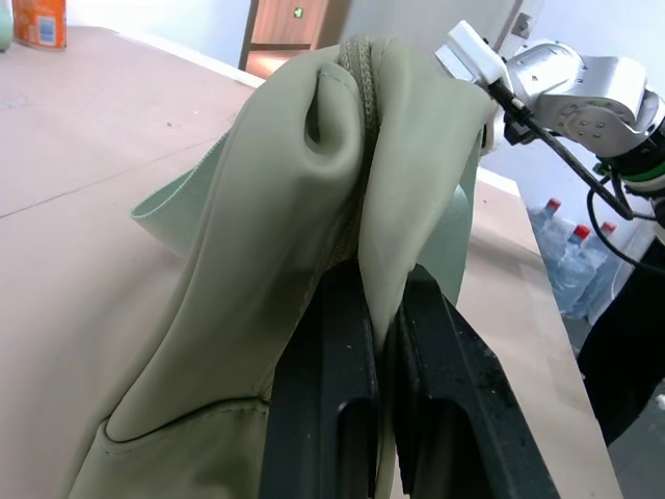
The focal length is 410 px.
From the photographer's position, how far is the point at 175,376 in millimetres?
84

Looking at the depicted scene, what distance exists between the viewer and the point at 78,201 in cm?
28.6

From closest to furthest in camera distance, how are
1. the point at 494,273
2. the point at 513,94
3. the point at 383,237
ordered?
the point at 383,237, the point at 513,94, the point at 494,273

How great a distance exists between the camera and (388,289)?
6.8cm

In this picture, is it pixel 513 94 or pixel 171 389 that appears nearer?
pixel 171 389

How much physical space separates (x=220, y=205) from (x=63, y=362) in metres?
0.162

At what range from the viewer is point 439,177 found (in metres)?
0.075

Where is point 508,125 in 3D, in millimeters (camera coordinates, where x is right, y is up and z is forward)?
(136, 97, 323)

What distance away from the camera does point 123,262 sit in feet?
0.816

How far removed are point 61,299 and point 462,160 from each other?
0.216 meters

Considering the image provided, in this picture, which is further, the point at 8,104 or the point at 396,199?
the point at 8,104

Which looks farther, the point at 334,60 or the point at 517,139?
the point at 517,139

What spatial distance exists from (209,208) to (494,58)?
0.938 ft

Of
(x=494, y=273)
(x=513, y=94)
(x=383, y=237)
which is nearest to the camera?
(x=383, y=237)

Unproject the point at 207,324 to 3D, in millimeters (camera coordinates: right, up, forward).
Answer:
(-24, -15, 79)

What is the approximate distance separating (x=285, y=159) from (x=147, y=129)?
41.3cm

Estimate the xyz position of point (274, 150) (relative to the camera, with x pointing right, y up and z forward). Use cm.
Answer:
(-1.1, 1.7, 7.2)

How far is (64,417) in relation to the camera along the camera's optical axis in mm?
160

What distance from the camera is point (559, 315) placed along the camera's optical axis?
359 mm

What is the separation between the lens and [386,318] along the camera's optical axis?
0.067 m

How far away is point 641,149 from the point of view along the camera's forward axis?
0.332 metres

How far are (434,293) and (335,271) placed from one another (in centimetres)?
1.9

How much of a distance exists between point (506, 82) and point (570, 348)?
21.0 centimetres
